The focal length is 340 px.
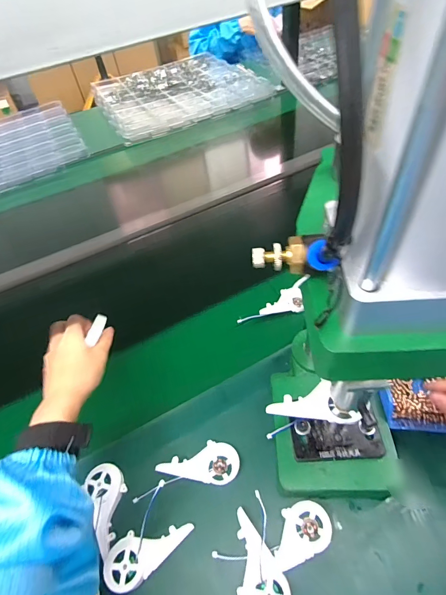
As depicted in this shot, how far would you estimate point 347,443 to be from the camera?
350 millimetres

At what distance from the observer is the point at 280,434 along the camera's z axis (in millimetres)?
379

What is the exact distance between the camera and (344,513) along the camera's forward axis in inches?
14.35

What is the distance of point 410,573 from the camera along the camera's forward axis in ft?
1.08

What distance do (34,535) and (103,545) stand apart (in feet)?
0.55

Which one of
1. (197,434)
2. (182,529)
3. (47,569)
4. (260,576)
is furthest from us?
(197,434)

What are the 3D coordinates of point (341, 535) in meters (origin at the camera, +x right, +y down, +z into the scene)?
(0.125, 0.251, 0.354)

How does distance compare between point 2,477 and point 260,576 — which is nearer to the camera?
point 2,477

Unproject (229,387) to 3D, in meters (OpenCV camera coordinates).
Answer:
(0.009, 0.122, 0.454)

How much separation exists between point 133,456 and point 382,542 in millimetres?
298

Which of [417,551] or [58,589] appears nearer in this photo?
[58,589]

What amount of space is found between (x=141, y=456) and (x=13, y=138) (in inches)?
43.26

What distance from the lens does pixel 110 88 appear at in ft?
3.86

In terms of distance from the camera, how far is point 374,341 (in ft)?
0.53

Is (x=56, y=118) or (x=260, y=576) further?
(x=56, y=118)

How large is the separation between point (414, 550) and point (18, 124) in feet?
4.81

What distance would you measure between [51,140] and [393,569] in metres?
1.20

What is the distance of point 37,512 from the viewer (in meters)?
0.24

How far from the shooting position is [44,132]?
1049mm

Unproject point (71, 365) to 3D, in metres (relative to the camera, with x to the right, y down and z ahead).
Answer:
(-0.164, 0.074, 0.365)

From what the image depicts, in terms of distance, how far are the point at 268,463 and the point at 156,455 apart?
14.3 centimetres

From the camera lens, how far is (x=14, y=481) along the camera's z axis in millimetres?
262

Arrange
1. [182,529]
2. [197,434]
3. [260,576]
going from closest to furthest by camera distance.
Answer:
1. [260,576]
2. [182,529]
3. [197,434]
